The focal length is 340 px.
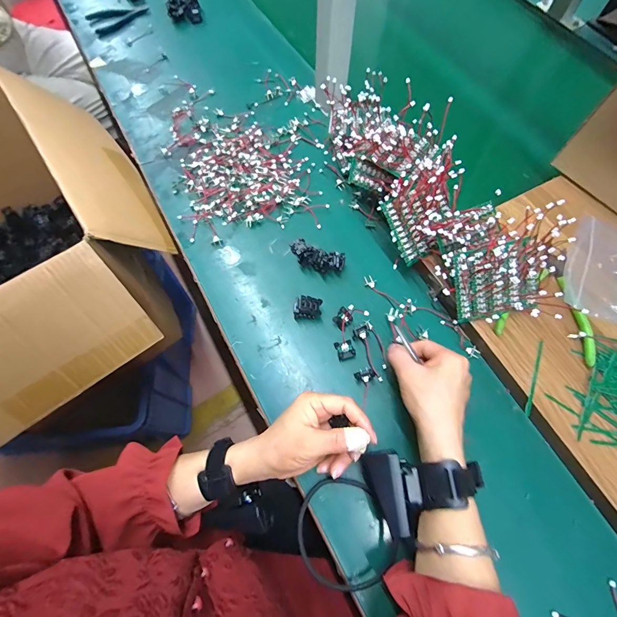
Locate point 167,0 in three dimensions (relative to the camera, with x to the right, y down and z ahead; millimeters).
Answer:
(-272, -594, 658)

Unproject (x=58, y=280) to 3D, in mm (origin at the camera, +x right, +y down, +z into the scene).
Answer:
(-329, -36, 447)

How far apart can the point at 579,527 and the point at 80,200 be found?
3.052 ft

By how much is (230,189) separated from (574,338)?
1.558ft

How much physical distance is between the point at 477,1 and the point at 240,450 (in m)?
1.027

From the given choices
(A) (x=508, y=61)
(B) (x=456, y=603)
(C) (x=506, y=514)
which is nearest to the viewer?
(B) (x=456, y=603)

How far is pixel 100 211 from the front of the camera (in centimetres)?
71.1

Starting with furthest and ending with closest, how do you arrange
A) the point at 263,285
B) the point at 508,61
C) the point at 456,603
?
the point at 508,61 → the point at 263,285 → the point at 456,603

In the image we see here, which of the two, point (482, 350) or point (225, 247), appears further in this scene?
point (225, 247)

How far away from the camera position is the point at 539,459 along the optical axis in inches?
13.94

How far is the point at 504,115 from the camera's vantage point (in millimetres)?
839

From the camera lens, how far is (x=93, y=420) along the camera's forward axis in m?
0.799

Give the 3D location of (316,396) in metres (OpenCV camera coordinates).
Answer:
(0.007, 0.085, 0.330)

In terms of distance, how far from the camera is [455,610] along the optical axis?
240mm

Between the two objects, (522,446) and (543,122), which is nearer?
(522,446)

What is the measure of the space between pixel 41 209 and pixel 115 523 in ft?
2.798

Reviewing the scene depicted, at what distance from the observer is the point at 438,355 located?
341 millimetres

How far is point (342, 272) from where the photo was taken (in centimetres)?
45.4

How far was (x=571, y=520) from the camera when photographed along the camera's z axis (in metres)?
0.340

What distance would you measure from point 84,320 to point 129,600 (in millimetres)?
368

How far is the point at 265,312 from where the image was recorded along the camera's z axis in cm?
43.1

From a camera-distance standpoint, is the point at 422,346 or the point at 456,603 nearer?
the point at 456,603

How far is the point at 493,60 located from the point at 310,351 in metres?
0.850
